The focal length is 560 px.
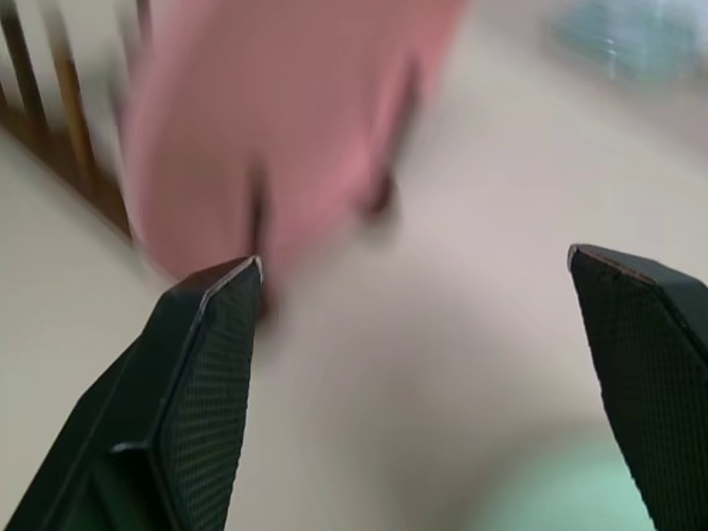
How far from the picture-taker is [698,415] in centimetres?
6.5

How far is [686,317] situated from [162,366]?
64 mm

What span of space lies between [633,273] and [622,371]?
15 millimetres

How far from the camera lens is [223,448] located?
0.079m

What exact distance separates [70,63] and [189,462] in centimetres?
21.2

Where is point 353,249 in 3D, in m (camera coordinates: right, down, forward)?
(0.000, -0.008, 0.293)

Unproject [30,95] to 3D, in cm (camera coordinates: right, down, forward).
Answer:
(-15.5, -8.1, 26.4)

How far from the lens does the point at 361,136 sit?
0.915 feet

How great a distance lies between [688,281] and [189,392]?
0.067 m

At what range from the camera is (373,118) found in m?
0.277

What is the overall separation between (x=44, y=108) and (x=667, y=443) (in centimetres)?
31.4

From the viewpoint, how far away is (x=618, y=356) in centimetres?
8.5

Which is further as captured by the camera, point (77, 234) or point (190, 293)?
point (77, 234)

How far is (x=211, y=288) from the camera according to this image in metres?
0.079

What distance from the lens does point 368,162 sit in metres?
0.301

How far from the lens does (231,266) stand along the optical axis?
94 millimetres

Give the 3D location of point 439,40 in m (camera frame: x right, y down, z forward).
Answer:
(0.045, -0.119, 0.288)

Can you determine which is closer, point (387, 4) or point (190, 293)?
point (190, 293)

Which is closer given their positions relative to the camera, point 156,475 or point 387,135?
point 156,475

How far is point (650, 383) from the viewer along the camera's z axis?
0.075 metres

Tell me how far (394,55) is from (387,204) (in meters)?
0.083
